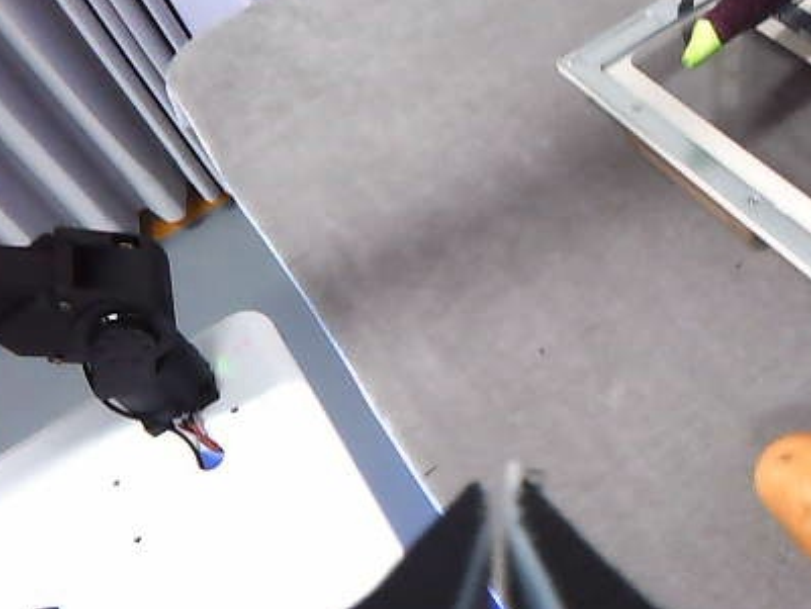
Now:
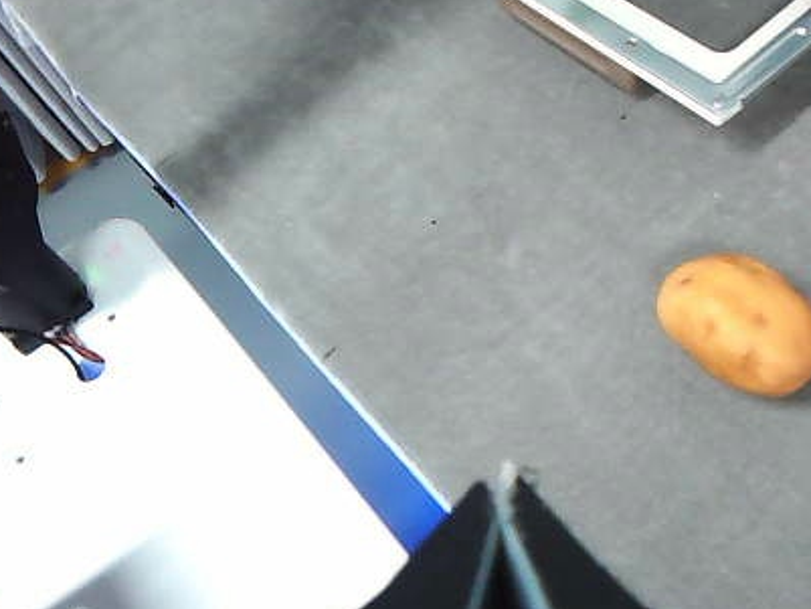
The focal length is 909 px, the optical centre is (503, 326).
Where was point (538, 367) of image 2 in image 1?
[630, 515]
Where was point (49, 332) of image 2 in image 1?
[177, 419]
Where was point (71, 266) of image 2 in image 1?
[203, 355]
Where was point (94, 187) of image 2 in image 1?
[229, 228]
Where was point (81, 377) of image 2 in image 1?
[201, 465]
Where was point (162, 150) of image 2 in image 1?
[296, 249]
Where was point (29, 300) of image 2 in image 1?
[160, 387]
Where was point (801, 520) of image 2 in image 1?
out of view
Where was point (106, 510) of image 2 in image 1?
[209, 601]
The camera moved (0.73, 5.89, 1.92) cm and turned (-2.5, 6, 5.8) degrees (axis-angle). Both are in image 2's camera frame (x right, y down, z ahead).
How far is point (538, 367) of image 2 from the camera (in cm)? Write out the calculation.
Match in image 1: (630, 515)
Lens distortion: small
Corrected for the turn = (630, 515) rotated by (2.5, -6, -5.8) degrees = (550, 464)
Shift in y = 464 - 367 = 97 px
Pixels from centre = 464 - 326 = 138 px
Depth = (focal length * move down - pixels from centre * move ahead) / shift = (909 * 5.89 - 138 * 1.92) / 97 = (5354.01 - 264.96) / 97 = 5089.05 / 97 = 52.5 cm
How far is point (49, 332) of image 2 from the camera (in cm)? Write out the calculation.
Match in image 1: (177, 419)
Lens distortion: small
Corrected for the turn = (177, 419) rotated by (2.5, -6, -5.8) degrees = (77, 421)
Shift in y = 421 - 332 = 89 px
Pixels from centre = 421 - 326 = 95 px
Depth = (focal length * move down - pixels from centre * move ahead) / shift = (909 * 5.89 - 95 * 1.92) / 89 = (5354.01 - 182.4) / 89 = 5171.61 / 89 = 58.1 cm
